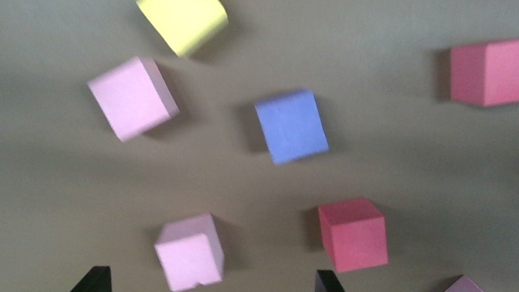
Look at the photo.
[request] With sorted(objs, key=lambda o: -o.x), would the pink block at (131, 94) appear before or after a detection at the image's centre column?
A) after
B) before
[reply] A
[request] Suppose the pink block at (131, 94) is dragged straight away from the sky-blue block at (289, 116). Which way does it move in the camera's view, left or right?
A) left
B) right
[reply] A
